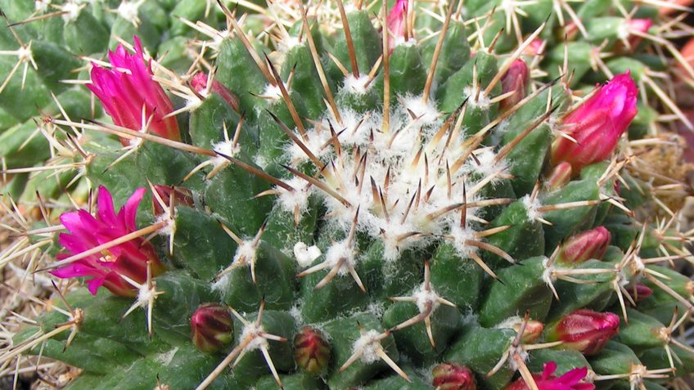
the unopened flower bud located at (597, 124) depth estimate: 0.21 meters.
the dark red bud located at (584, 330) vs the surface at (109, 22) nearer: The dark red bud located at (584, 330).
the surface at (396, 338) camera distance: 0.19 meters.
distance the dark red bud located at (584, 330) to the unopened flower bud located at (597, 124): 0.04 meters.
the surface at (326, 225) depth value: 0.19 meters.
